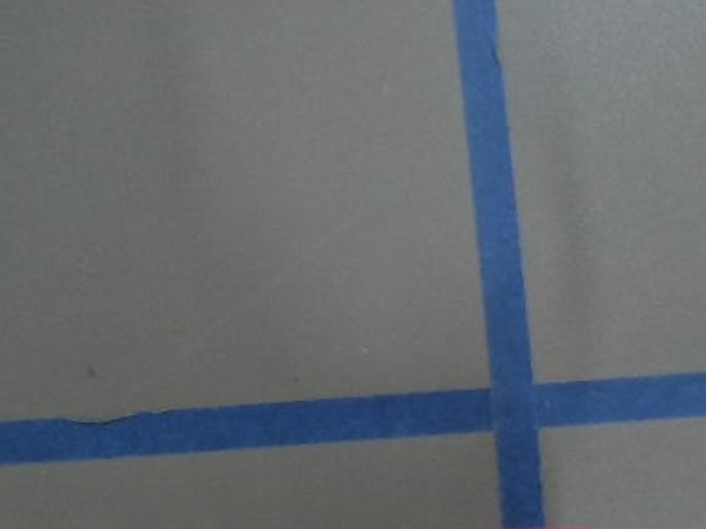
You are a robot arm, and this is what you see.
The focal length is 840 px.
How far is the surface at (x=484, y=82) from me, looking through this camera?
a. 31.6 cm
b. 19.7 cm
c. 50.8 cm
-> b
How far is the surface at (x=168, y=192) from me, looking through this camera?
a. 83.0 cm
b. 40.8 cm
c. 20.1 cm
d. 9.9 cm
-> c
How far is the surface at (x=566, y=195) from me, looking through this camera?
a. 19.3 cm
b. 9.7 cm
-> a
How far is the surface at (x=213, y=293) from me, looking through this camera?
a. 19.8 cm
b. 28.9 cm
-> a
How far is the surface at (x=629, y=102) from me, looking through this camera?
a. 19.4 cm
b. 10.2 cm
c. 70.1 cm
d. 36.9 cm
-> a
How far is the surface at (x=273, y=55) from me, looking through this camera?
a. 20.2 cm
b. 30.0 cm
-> a
